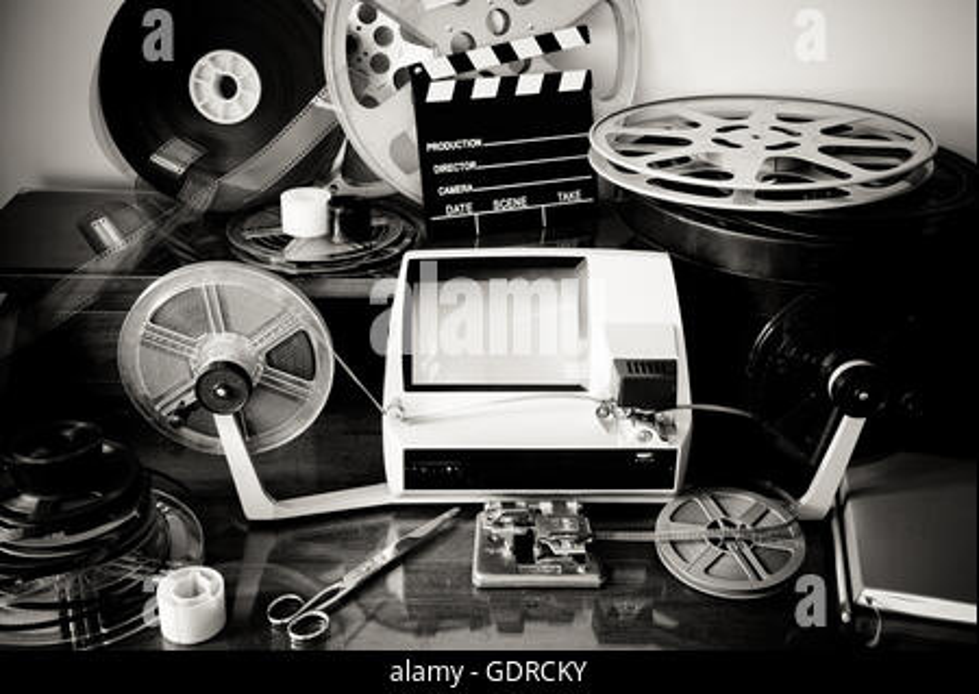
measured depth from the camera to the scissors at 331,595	0.898 metres.
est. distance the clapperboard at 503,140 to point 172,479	0.324 metres.
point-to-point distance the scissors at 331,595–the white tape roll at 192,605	0.084 metres.
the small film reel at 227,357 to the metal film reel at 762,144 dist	0.377 metres.
